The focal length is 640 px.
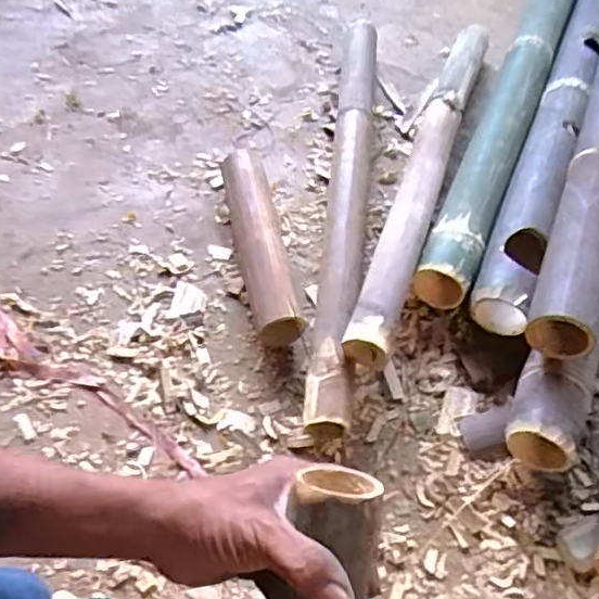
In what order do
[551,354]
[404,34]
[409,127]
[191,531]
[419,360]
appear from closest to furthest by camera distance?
[191,531] < [551,354] < [419,360] < [409,127] < [404,34]

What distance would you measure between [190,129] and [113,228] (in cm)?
19.0

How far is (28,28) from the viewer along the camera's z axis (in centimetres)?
89.9

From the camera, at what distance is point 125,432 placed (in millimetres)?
605

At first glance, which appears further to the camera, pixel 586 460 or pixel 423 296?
pixel 423 296

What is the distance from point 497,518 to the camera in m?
0.596

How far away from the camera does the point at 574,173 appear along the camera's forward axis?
0.720 metres

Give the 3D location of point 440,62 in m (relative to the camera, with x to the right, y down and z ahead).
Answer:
(0.210, -0.356, 0.943)

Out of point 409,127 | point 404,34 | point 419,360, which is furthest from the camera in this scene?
point 404,34

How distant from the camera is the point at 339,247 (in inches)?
26.98

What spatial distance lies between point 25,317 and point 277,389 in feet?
0.884

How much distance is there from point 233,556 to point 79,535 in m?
0.093

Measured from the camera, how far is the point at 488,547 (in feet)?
1.908

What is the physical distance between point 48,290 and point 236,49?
0.467 meters

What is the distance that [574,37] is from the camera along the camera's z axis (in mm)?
931

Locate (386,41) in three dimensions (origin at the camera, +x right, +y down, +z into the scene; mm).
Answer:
(138, -407, 992)

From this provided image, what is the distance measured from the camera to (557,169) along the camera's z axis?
745 mm

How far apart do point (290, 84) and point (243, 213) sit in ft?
0.933

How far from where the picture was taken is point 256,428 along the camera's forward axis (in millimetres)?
620

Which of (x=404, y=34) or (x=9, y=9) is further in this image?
(x=404, y=34)

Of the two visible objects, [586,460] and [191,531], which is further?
[586,460]

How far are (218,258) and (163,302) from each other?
81 mm

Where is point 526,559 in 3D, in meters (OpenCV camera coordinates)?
(0.204, 0.233, 0.580)
